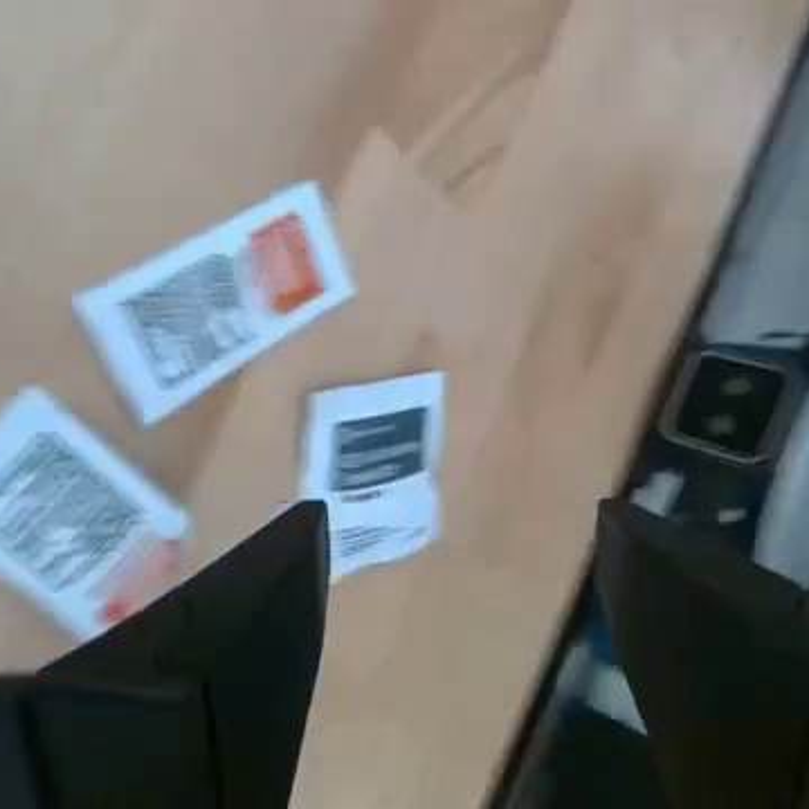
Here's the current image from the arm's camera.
<question>From the tips of the fingers, how far forward along the approach axis is the white packet located at (43, 506) in mm?</question>
<answer>35 millimetres</answer>
<question>Tell me whether the white packet located at (43, 506) sits left of the fingers.</question>
<answer>Yes</answer>
